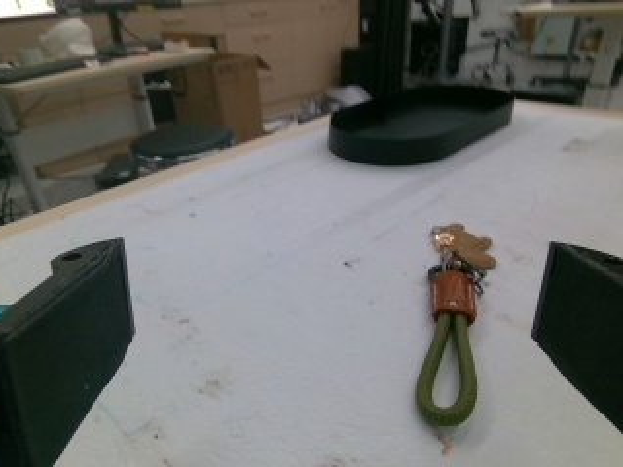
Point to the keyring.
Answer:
(446, 337)

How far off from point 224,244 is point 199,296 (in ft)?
0.228

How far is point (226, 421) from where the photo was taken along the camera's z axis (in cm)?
18.1

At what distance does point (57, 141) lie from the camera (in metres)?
1.713

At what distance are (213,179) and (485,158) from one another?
0.302 m

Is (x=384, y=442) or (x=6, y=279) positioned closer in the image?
(x=384, y=442)

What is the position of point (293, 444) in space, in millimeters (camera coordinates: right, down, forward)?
(-8, 86, 171)

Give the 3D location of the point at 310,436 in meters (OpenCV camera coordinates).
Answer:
(-0.001, 0.084, 0.174)

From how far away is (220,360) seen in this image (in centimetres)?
21.4

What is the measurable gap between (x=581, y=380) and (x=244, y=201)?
33.6 centimetres

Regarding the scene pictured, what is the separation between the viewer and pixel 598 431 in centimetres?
17.7

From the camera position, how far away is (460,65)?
150.60 inches

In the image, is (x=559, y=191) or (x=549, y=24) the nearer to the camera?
(x=559, y=191)

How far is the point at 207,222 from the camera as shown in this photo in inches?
14.14

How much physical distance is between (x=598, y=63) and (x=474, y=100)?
5.221ft

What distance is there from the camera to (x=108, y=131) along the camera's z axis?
188.1 centimetres

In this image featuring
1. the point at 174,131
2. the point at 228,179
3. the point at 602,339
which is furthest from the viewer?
the point at 174,131

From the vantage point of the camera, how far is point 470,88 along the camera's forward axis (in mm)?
634
